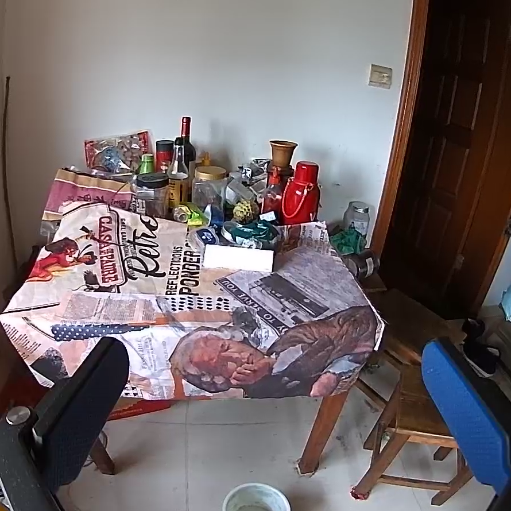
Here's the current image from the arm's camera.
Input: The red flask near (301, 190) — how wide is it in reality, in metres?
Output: approximately 0.103 metres
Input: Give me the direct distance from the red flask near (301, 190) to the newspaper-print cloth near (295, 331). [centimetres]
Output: approximately 45.9 centimetres
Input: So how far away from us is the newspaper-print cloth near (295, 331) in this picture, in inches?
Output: approximately 25.7 inches
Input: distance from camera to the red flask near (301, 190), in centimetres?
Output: approximately 98.7 centimetres
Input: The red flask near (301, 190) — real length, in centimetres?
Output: approximately 17.6 centimetres
